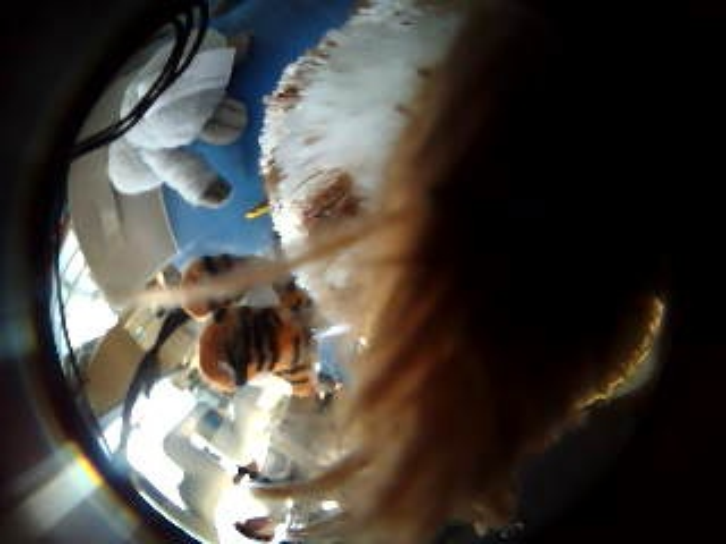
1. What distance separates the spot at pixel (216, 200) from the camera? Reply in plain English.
Measured from the camera, the spot at pixel (216, 200) is 3.2 inches away.
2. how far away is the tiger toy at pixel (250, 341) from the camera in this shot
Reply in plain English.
Measured from the camera, the tiger toy at pixel (250, 341) is 2.5 inches away.
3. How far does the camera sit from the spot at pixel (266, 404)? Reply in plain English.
Seen from the camera, the spot at pixel (266, 404) lies at a depth of 11.0 inches.
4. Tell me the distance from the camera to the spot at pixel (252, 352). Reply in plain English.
The photo places the spot at pixel (252, 352) at a depth of 2.5 inches.
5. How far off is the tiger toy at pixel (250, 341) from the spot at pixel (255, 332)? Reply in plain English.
The straight-line distance between the spot at pixel (255, 332) and the tiger toy at pixel (250, 341) is 0.2 inches.
